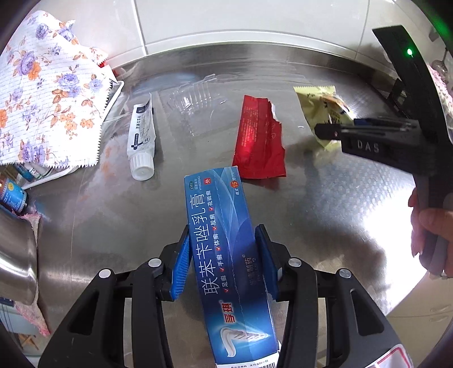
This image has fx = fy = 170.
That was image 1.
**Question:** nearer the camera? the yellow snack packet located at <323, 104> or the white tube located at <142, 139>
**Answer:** the yellow snack packet

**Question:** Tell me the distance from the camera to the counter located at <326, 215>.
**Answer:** 146 millimeters.

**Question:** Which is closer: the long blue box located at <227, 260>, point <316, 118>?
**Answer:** The long blue box located at <227, 260> is the nearer one.

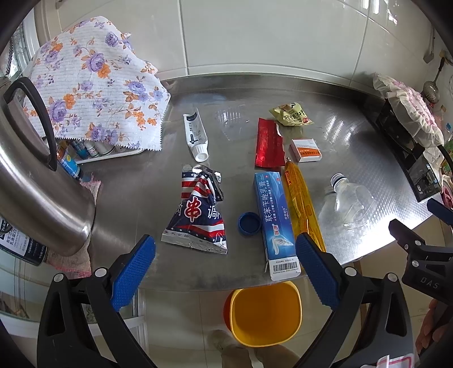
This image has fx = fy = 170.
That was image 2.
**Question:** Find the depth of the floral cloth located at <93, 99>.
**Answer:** 251 millimeters from the camera.

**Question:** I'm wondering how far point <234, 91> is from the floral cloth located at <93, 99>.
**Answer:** Around 382 millimeters.

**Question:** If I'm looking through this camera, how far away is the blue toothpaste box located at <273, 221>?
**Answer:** Roughly 217 millimeters from the viewpoint.

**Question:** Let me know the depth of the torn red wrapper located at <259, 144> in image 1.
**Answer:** 179 millimeters from the camera.

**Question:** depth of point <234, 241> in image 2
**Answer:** It's 230 millimeters away.

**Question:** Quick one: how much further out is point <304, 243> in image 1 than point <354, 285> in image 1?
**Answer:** Looks like 83 millimeters.

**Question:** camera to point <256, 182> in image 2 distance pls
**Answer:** The depth is 255 millimeters.

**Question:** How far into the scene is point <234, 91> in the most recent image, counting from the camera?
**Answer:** Around 463 millimeters.

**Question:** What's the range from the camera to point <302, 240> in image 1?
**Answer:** That's 136 millimeters.

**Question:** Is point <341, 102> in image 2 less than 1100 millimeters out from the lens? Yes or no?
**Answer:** Yes

